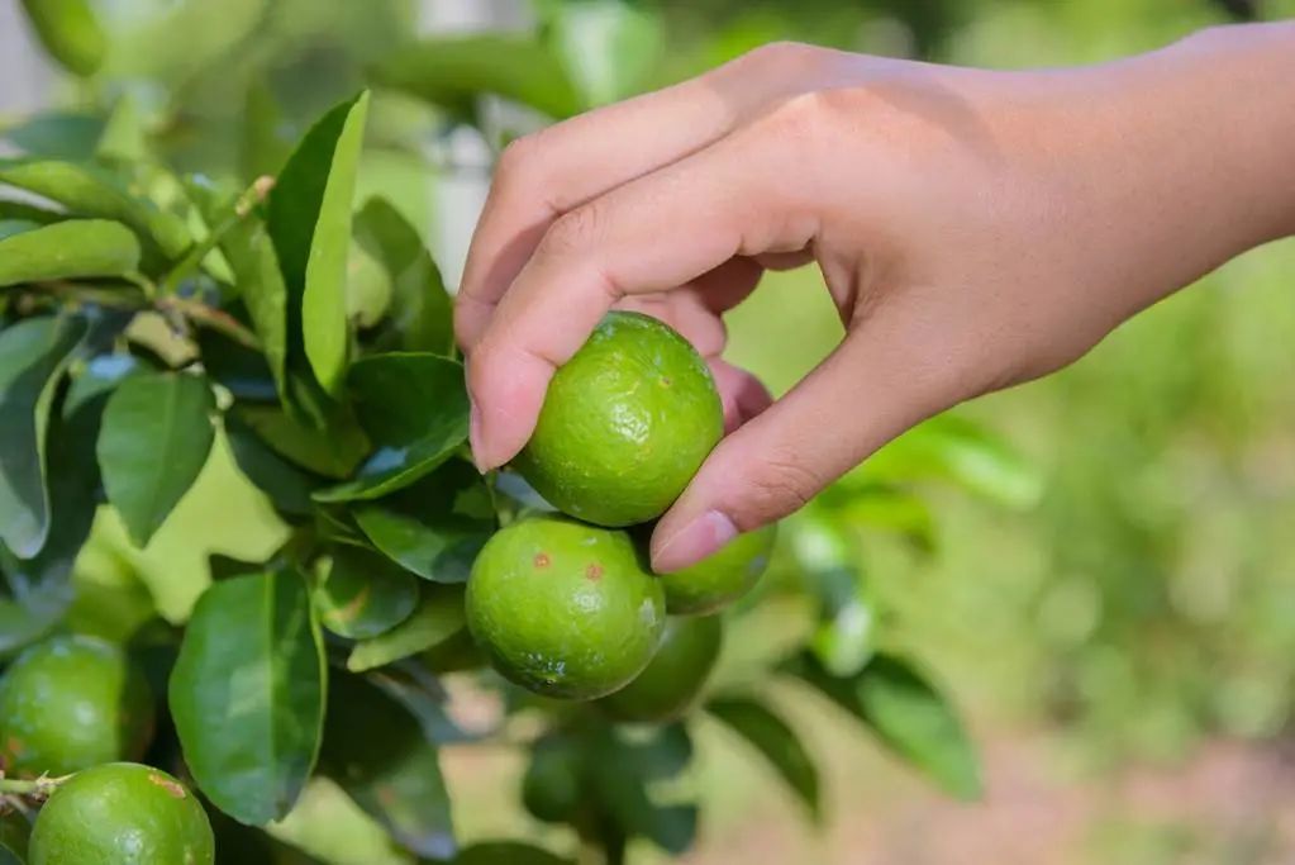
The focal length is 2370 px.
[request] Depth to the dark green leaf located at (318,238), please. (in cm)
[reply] Roughly 49.8 centimetres from the viewpoint.
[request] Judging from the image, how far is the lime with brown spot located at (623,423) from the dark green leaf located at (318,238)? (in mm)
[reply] Best guess: 75 millimetres.
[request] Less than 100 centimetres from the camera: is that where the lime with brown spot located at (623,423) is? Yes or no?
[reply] yes
